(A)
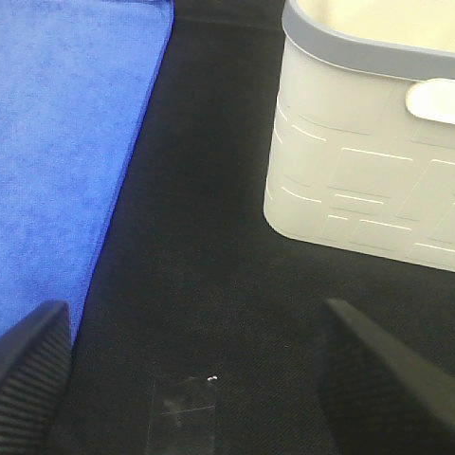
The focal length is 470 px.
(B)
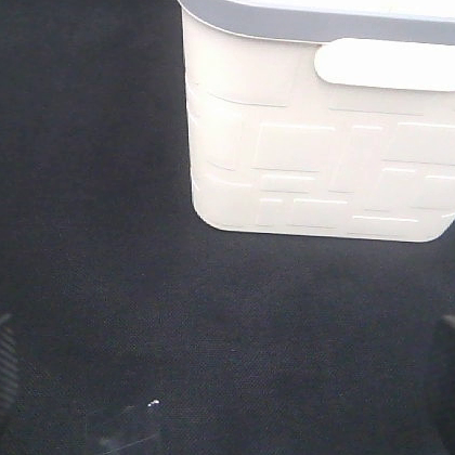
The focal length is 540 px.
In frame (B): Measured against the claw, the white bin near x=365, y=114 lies right.
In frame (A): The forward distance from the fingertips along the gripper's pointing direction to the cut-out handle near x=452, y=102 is 17 cm.
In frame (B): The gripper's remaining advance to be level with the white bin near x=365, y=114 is 22 cm.
